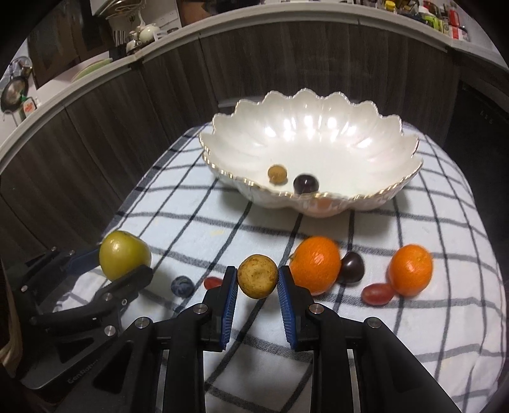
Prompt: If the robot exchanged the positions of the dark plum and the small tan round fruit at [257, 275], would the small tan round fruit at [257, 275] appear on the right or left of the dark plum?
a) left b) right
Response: b

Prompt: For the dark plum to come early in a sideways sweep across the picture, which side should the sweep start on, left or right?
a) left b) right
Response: b

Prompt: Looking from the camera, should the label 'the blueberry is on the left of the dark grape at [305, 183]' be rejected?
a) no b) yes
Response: a

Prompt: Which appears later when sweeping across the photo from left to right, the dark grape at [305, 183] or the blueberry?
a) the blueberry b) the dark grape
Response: b

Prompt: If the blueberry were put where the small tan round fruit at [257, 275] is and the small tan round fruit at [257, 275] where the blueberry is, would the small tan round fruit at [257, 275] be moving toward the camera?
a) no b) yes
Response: a

